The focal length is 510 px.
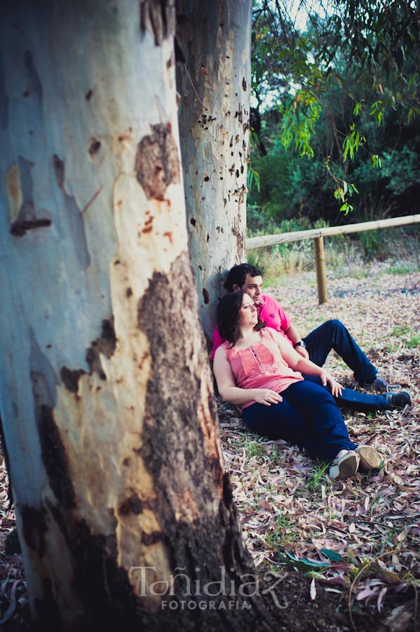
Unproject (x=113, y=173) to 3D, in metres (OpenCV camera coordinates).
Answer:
(-0.24, -0.36, 1.27)

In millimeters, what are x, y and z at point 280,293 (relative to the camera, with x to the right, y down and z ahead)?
(1201, -375, 8578)

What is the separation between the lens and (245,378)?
336cm

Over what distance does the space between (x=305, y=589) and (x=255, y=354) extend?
1668mm

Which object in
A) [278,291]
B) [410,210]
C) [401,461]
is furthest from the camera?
[410,210]

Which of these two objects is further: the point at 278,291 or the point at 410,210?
the point at 410,210

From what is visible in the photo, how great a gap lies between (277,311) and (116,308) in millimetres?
2813

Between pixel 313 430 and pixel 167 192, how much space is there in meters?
2.17

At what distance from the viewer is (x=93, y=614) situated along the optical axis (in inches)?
55.3

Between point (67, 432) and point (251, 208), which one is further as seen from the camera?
point (251, 208)

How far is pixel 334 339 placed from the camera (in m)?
4.02

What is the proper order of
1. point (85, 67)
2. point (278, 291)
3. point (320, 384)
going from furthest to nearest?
point (278, 291), point (320, 384), point (85, 67)

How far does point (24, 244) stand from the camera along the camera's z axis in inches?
50.0

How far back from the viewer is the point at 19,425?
1372 mm

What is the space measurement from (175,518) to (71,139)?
1.04m

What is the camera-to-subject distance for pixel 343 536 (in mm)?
2283

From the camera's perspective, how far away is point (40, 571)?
4.68 ft

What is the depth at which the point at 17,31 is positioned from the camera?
1189 mm

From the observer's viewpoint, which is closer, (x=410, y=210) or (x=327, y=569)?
(x=327, y=569)

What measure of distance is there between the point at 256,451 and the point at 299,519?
73 cm

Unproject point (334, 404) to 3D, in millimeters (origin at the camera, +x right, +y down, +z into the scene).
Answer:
(765, 547, 3117)

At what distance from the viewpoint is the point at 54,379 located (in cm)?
131

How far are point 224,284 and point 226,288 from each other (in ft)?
0.11
